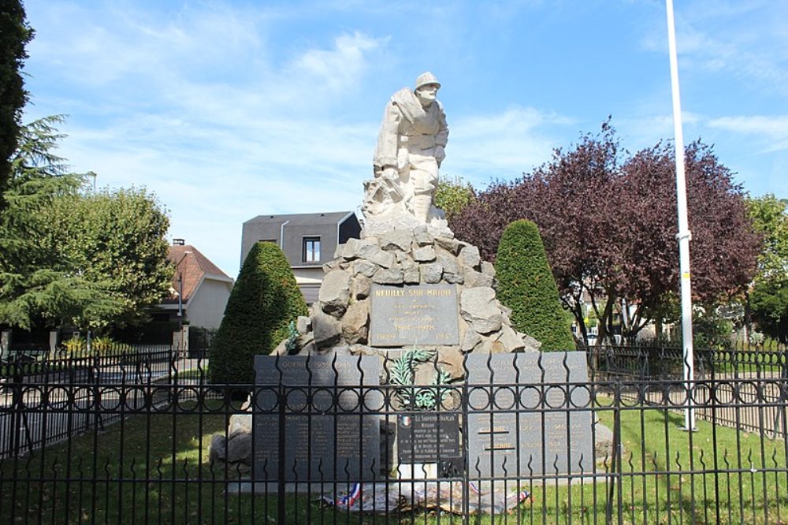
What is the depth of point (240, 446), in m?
7.363
